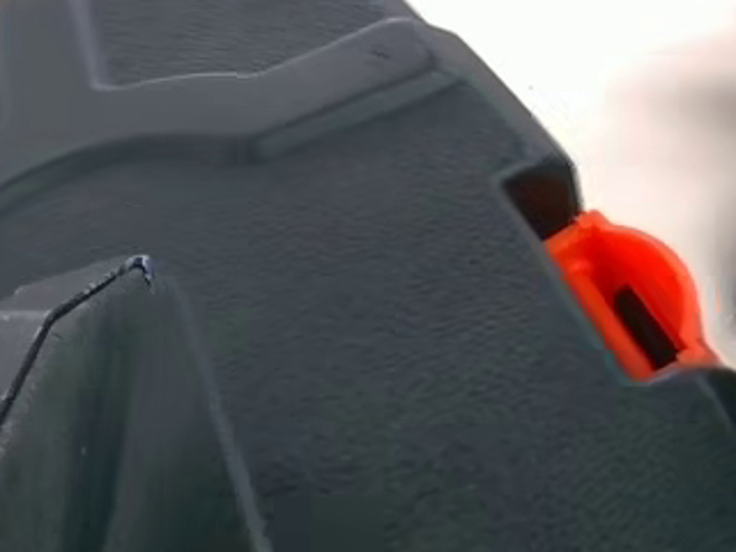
point (668, 141) depth (from camera) (inches) = 7.2
real distance point (198, 451) to point (70, 136) (inches) = 2.4
point-to-point distance point (617, 532)–point (668, 141) (inches) = 4.3
point (640, 290) → point (541, 217) length (inches) = 0.7
